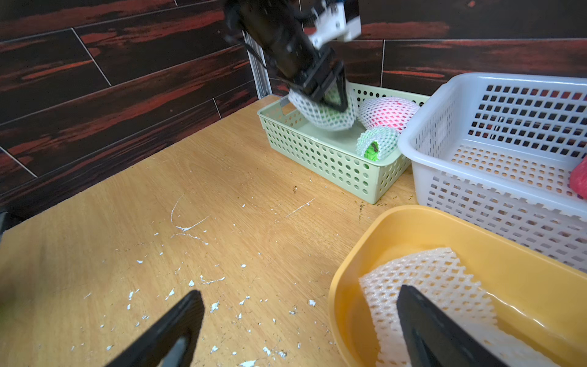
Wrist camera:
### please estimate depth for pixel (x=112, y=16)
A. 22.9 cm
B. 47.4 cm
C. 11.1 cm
B.

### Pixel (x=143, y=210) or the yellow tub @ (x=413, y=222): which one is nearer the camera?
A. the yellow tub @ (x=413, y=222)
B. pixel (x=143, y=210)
A.

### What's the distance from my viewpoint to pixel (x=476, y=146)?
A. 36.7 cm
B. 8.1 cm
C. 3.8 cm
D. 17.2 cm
A.

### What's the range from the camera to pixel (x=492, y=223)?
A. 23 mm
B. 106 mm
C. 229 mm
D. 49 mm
C.

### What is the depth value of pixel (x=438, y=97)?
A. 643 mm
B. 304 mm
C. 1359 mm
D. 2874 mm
B.

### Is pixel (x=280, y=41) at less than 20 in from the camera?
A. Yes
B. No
A.

